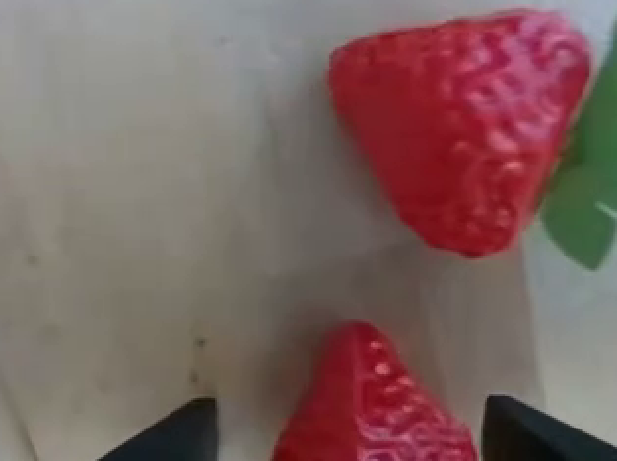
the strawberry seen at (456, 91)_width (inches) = 1.0
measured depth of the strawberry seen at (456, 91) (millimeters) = 75
